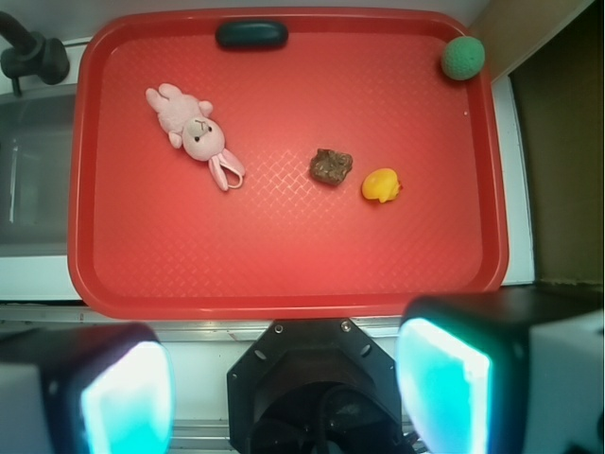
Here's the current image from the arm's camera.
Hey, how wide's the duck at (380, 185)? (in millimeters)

Looks like 35 millimeters.

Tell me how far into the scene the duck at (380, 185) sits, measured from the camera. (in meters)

That's 0.281 meters.

